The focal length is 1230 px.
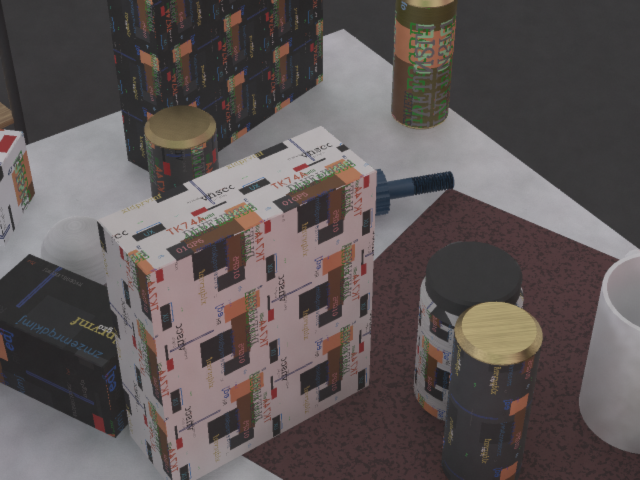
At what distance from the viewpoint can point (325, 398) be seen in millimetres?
859

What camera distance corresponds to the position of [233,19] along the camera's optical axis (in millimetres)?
1035

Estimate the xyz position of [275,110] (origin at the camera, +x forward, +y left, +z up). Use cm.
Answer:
(114.3, 4.1, 12.1)

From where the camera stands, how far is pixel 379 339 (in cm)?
91.9

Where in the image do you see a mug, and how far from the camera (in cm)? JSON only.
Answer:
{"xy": [615, 359], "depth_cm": 79.8}

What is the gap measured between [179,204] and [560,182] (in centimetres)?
182.1

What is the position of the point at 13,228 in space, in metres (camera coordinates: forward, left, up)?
(1.016, 0.254, 0.010)

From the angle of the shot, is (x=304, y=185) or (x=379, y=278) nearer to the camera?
(x=304, y=185)

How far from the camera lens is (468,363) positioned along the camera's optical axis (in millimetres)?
733

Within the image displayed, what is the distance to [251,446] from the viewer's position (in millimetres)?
837

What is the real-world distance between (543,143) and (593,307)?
165.2 cm

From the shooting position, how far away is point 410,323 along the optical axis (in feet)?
3.057

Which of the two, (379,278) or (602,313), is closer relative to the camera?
(602,313)

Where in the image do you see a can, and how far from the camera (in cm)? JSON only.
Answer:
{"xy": [490, 392], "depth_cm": 73.9}

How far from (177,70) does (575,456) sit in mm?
442

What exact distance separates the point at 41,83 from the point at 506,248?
192.9 centimetres

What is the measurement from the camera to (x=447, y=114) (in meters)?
1.131

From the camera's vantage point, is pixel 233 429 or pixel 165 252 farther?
pixel 233 429

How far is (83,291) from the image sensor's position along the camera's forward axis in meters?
0.858
